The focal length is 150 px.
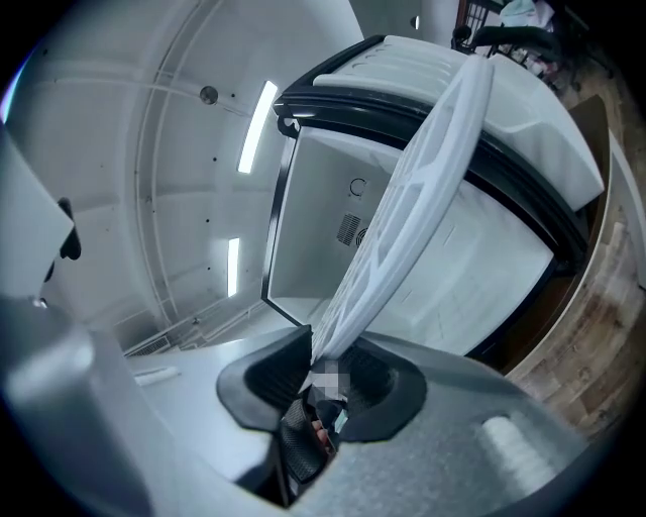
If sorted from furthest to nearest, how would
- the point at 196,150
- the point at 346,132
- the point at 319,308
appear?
the point at 196,150 > the point at 319,308 > the point at 346,132

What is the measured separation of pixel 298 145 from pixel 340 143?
0.062m

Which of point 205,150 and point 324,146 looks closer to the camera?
point 324,146

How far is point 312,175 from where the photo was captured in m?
0.246

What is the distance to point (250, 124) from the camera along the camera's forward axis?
1.145 meters

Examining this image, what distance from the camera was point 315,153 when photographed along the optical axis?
21.7cm

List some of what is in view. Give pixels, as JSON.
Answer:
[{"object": "shelf", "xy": [414, 212]}]

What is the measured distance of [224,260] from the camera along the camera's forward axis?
2.473m

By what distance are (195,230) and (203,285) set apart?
1.054 metres

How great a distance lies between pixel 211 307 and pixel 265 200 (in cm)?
225.3

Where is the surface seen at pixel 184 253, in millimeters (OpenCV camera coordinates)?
(-2021, 3, 1763)

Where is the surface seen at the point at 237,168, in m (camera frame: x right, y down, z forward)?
(-0.880, -0.884, 1.329)

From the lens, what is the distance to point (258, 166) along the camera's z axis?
2151 mm

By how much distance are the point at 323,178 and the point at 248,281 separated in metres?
3.563

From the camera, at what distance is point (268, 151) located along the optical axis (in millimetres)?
2143

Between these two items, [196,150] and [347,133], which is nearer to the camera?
[347,133]

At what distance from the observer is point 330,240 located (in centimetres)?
44.7

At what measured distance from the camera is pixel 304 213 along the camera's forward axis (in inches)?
11.41
